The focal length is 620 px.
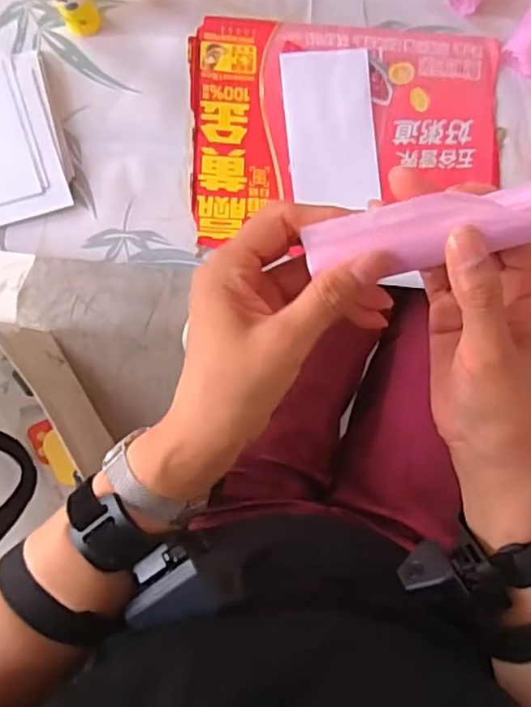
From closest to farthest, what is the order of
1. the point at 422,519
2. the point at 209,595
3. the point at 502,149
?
the point at 209,595
the point at 422,519
the point at 502,149

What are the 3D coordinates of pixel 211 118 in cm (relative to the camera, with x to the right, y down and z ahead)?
(-4.7, -20.8, 57.2)

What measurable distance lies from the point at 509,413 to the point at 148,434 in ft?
0.608

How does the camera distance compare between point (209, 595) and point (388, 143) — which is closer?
point (209, 595)

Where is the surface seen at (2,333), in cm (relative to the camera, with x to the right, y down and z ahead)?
(-34.5, -2.5, 84.8)

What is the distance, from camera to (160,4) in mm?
581

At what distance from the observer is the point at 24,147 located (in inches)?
21.95

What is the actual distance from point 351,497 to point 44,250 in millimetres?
355

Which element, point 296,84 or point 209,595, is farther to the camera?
point 296,84

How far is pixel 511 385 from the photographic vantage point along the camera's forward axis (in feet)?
0.991

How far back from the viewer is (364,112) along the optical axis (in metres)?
0.575

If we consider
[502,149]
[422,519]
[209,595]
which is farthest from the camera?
[502,149]

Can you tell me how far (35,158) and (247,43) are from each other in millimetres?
211

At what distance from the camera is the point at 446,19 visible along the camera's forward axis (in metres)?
0.579

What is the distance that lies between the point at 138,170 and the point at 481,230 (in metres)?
0.368

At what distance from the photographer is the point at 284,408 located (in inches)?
21.49

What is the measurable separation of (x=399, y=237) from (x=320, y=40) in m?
0.359

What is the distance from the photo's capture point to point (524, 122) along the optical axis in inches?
23.02

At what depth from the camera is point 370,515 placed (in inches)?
21.85

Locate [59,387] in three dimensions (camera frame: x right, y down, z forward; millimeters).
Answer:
(-297, 51, 925)

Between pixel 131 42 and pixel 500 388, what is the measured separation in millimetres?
461

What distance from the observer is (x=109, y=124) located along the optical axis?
570mm
